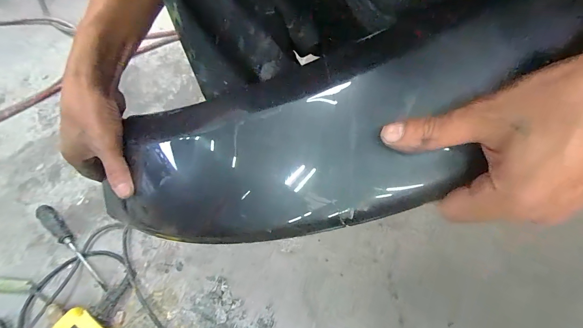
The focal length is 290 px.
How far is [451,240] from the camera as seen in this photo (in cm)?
50.5

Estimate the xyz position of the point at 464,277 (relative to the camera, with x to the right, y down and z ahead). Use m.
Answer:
(0.282, 0.185, 0.477)

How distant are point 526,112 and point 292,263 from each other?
1.403 ft

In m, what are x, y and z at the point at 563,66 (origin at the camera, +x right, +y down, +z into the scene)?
(0.131, -0.047, 0.141)

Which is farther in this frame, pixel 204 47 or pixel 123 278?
pixel 123 278

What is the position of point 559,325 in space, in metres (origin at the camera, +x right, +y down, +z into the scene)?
(0.403, 0.244, 0.441)

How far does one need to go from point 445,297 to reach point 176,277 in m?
0.449

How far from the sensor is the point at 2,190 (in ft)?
1.966

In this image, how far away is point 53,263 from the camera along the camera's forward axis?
20.58 inches

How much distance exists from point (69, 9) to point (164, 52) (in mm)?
490

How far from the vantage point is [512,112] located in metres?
0.151

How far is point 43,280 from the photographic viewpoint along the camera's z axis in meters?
0.502

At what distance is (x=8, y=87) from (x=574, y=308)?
4.211ft

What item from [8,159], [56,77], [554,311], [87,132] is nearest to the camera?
[87,132]

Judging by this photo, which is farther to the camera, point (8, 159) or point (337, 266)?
point (8, 159)

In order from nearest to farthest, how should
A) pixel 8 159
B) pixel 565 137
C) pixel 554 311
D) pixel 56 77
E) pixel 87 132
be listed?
pixel 565 137 → pixel 87 132 → pixel 554 311 → pixel 8 159 → pixel 56 77

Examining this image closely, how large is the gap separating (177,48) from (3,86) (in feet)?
1.468

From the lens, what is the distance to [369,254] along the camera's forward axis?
0.512m

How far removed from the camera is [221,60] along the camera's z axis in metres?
0.326

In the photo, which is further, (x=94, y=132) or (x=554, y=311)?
(x=554, y=311)

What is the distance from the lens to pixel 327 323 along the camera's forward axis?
461 millimetres

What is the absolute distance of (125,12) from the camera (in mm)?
327

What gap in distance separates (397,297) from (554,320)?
23.1 centimetres
